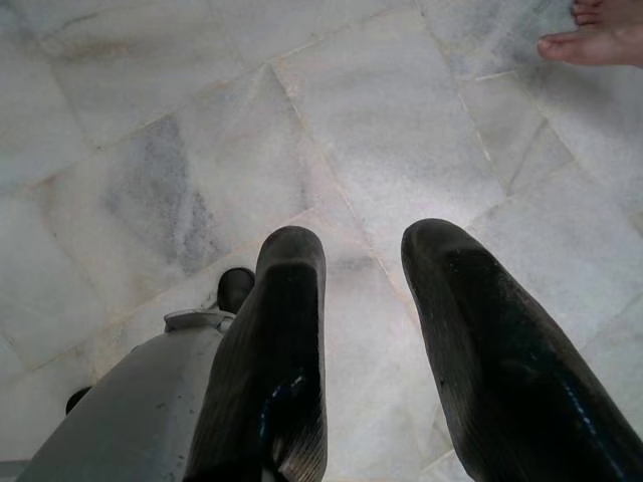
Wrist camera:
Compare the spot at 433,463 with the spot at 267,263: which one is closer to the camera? spot at 267,263
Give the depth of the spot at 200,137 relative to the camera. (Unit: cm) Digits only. 61.8
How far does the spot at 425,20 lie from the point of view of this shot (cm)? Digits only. 65.6
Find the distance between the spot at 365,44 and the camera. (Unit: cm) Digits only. 64.5
